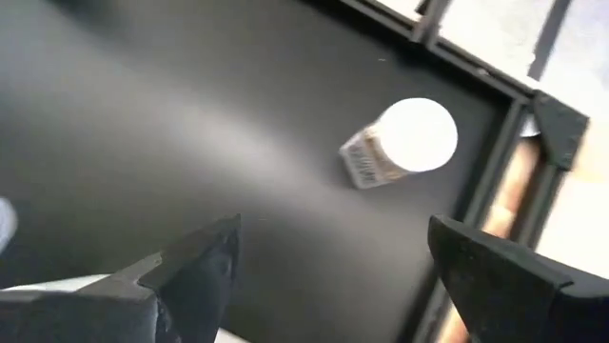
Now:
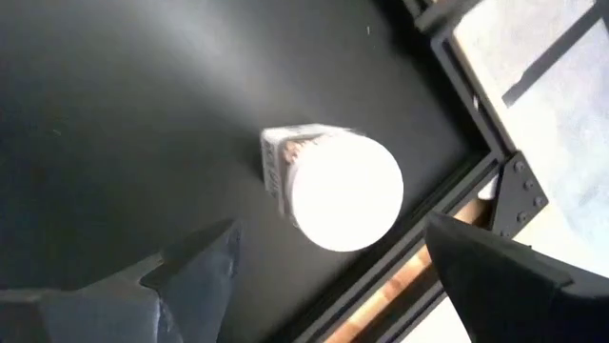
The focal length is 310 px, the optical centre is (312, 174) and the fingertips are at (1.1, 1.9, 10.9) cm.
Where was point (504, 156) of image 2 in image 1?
[529, 99]
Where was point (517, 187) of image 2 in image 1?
[553, 117]
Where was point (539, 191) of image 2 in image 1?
[574, 114]
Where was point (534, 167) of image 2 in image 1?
[559, 97]
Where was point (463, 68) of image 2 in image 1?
[460, 53]
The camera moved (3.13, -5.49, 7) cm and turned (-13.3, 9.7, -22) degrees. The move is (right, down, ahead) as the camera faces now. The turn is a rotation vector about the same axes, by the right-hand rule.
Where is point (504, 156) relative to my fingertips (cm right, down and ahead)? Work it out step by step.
In image 1: (529, 99)
Lens distortion: small
With the camera's turn undone = (529, 99) rotated by (13.3, -9.7, 22) degrees = (492, 107)
Shift in y = 107 − 156 = -49 px
Pixels from centre = 107 − 174 = -67 px
Depth = (focal length × move down − pixels from centre × move ahead) / shift = (310 × (-5.49) − (-67) × 7) / (-49) = (-1701.9 − (-469)) / (-49) = -1232.9 / (-49) = 25.2 cm
Right of the camera ≈ 15.8 cm
Down from the camera ≈ -1.4 cm
Offset = (right, down, depth) − fingertips = (15.8, -1.4, 25.2) − (1.1, 1.9, 10.9) = (14.7, -3.3, 14.3) cm
Between the fingers? no
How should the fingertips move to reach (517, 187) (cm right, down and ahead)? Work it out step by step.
In image 1: (553, 117)
Lens distortion: small
With the camera's turn undone = (553, 117) rotated by (13.3, -9.7, 22) degrees = (501, 132)
Shift in y = 132 − 187 = -55 px
Pixels from centre = 132 − 174 = -42 px
Depth = (focal length × move down − pixels from centre × move ahead) / shift = (310 × (-5.49) − (-42) × 7) / (-55) = (-1701.9 − (-294)) / (-55) = -1407.9 / (-55) = 25.6 cm
Right of the camera ≈ 17.1 cm
Down from the camera ≈ 1.1 cm
Offset = (right, down, depth) − fingertips = (17.1, 1.1, 25.6) − (1.1, 1.9, 10.9) = (16.0, -0.8, 14.7) cm
Between the fingers? no
